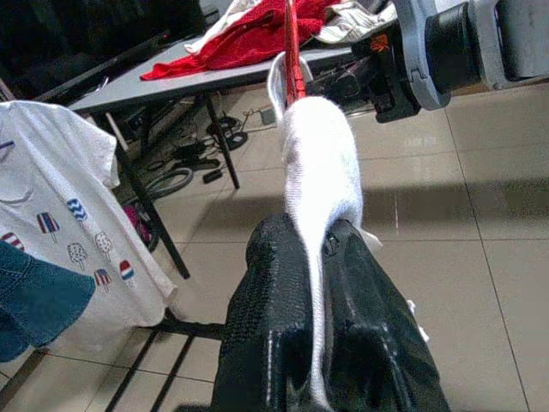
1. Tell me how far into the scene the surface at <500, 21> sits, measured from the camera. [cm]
18.4
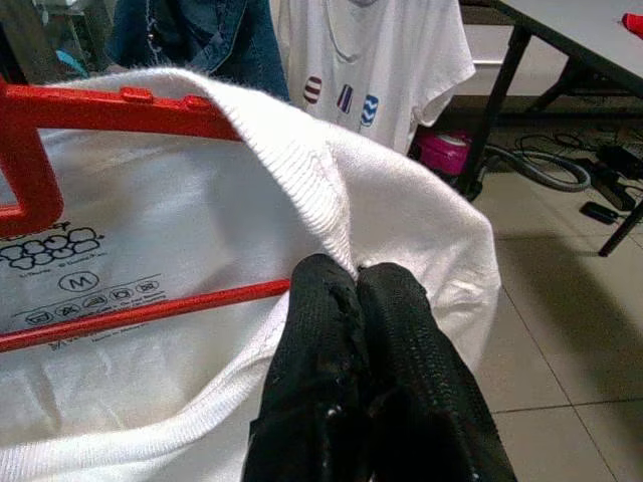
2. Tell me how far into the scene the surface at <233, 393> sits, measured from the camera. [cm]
11.6
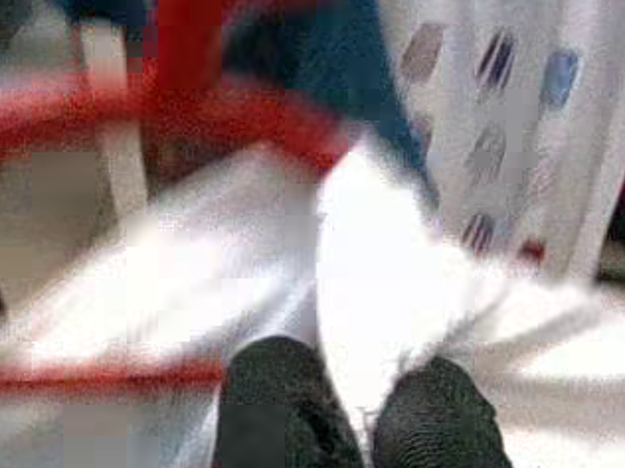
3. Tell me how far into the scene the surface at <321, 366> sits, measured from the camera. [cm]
8.0
